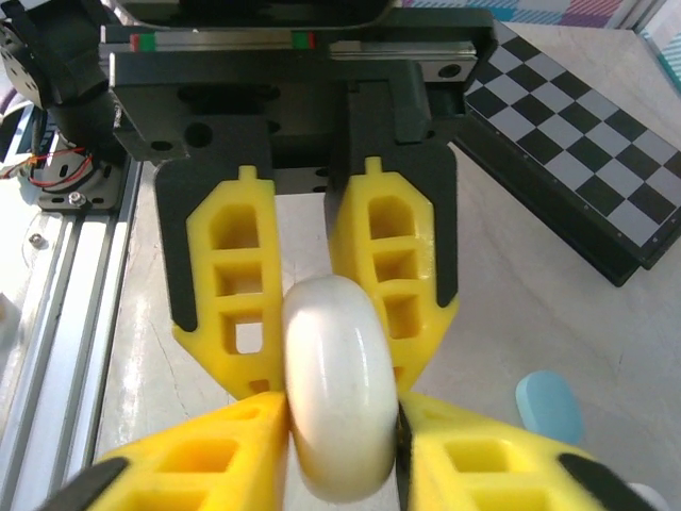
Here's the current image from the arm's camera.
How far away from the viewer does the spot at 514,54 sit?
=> Around 20.6 inches.
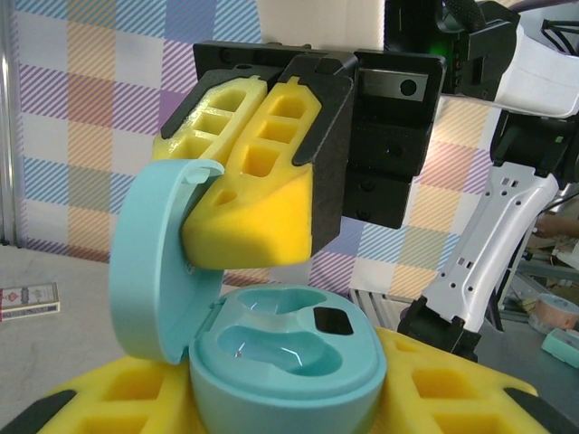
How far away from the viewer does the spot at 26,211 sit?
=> Around 29.3 inches.
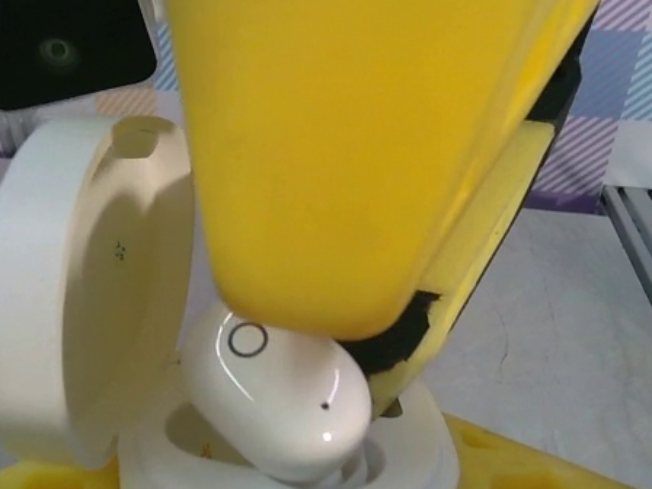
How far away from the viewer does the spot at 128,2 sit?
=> Around 4.6 inches.
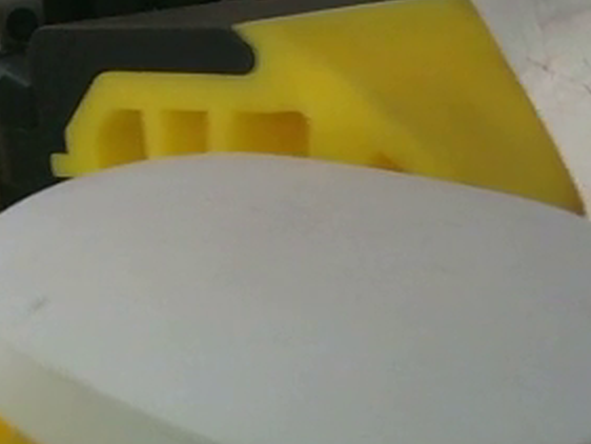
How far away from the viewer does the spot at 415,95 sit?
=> Around 3.6 inches.
